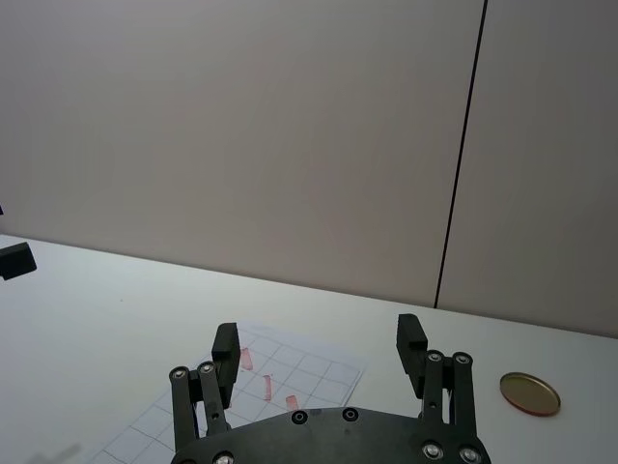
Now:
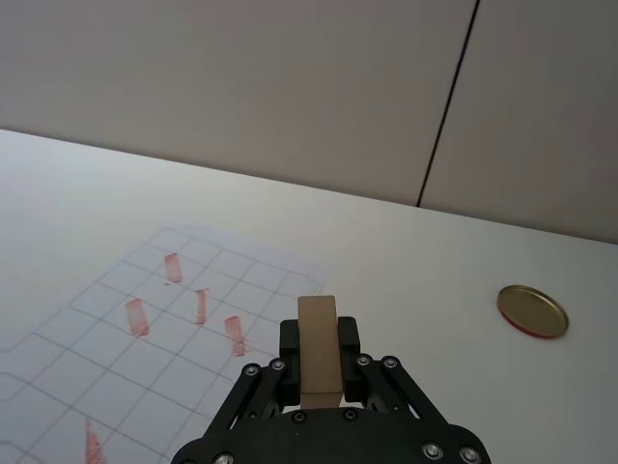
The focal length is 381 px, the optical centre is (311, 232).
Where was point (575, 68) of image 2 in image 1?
[538, 202]
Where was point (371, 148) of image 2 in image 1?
[392, 263]
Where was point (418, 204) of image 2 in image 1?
[435, 306]
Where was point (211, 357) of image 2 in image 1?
hidden
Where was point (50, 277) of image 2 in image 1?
[160, 365]
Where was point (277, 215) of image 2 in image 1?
[321, 317]
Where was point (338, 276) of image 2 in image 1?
[370, 365]
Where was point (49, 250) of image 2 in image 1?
[158, 346]
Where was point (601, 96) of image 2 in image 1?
[563, 220]
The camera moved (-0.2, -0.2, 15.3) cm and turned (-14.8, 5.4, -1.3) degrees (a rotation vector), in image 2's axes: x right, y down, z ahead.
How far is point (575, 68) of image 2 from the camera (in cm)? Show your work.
Same point in image 1: (538, 202)
Lens distortion: small
Corrected for the turn = (538, 202) rotated by (14.8, -5.4, 1.3) degrees = (504, 108)
Disparity in x = 504 − 575 = -71 px
Pixels from centre = 504 − 311 = 193 px
Depth = (focal length × move right − pixels from centre × move ahead) / disparity = (381 × (-0.2) − 193 × 15.3) / (-71) = (-76.2 − 2952.9) / (-71) = -3029.1 / (-71) = 42.7 cm
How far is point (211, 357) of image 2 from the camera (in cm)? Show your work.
Same point in image 1: hidden, so can't triangulate
Depth by eye ≈ 32.3 cm
